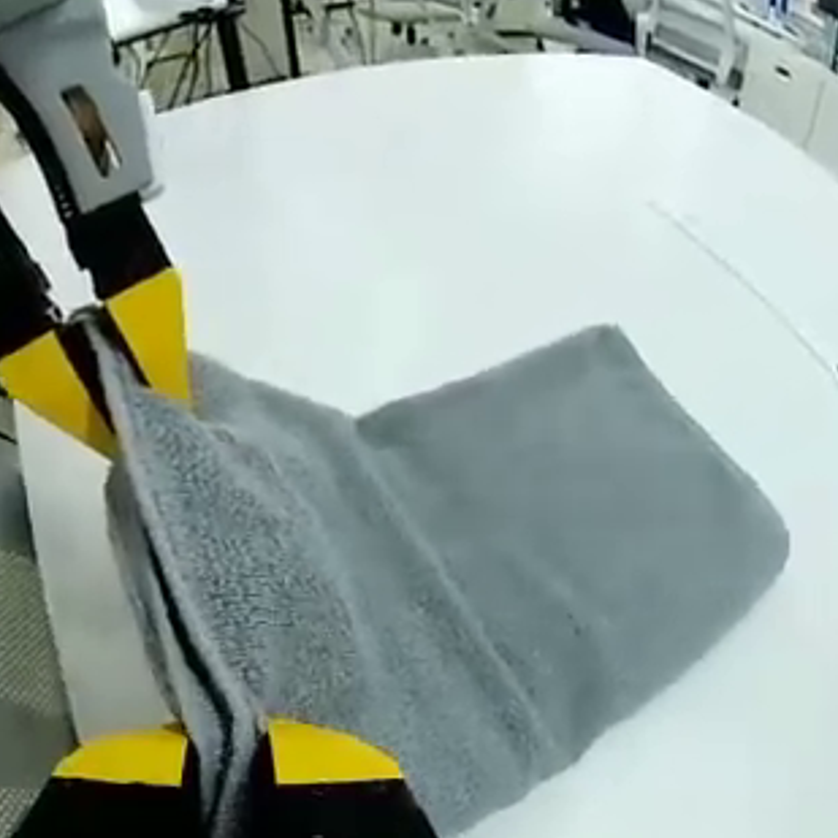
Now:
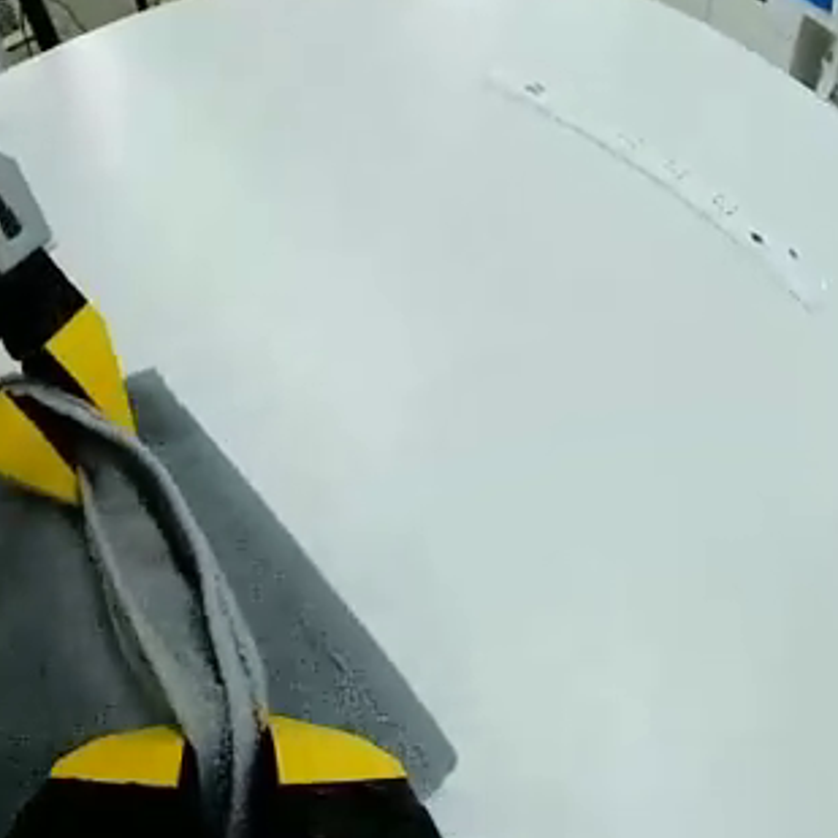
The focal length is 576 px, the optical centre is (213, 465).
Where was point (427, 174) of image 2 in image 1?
[595, 271]
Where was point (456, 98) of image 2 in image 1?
[607, 208]
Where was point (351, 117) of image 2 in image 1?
[533, 212]
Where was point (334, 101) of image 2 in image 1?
[517, 195]
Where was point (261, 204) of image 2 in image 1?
[481, 274]
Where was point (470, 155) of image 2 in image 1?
[623, 260]
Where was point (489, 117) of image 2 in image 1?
[632, 229]
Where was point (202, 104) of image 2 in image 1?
[407, 174]
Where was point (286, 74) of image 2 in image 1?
[472, 161]
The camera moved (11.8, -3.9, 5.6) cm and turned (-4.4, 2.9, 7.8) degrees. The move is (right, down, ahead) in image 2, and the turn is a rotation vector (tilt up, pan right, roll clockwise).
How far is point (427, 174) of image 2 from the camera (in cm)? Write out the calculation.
Match in image 1: (595, 271)
Lens distortion: too large to triangulate
Depth by eye ≈ 27.6 cm
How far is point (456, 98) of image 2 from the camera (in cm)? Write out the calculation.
Match in image 1: (607, 208)
Lens distortion: too large to triangulate
Depth by eye ≈ 31.5 cm
